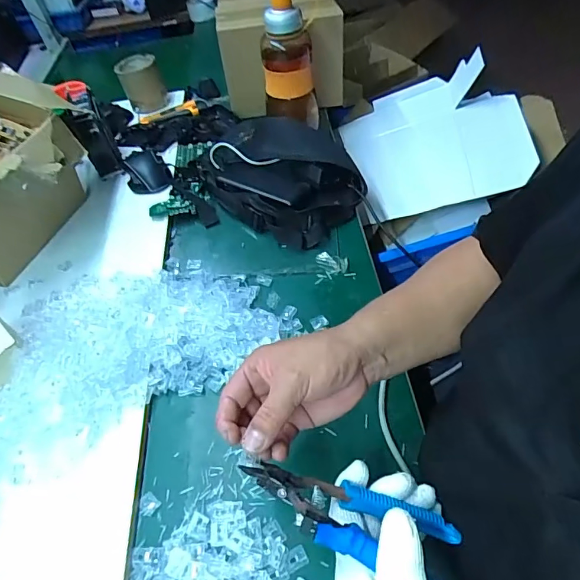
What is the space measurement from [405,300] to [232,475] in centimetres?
24.6

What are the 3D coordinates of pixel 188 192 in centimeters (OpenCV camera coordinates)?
(-16.6, -15.9, 70.7)

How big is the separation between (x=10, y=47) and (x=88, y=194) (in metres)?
0.881

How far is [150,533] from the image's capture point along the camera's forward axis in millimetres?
410

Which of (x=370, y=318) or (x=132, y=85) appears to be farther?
(x=132, y=85)

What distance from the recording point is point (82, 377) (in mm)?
464

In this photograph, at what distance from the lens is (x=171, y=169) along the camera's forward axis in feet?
2.435

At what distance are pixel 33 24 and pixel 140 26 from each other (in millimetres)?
298

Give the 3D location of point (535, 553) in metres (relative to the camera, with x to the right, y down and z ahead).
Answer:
(0.143, 0.153, 0.250)

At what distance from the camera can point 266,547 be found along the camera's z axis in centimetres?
38.8

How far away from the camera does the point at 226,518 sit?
0.404 m

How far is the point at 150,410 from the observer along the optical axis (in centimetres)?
48.9

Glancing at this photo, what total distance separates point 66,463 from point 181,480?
0.408ft

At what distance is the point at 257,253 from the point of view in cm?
63.8

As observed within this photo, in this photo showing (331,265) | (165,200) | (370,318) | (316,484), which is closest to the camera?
(316,484)

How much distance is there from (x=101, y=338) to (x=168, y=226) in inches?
9.77

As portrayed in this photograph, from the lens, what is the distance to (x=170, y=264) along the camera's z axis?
62.7 cm

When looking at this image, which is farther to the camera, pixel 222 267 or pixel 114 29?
pixel 114 29

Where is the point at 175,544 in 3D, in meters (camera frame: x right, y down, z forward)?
(-0.105, 0.233, 0.395)

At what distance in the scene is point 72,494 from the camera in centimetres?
44.5

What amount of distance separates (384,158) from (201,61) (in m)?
0.674

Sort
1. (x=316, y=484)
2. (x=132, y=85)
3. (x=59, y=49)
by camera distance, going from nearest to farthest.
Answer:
(x=316, y=484) < (x=132, y=85) < (x=59, y=49)

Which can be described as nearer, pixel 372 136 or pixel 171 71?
pixel 372 136
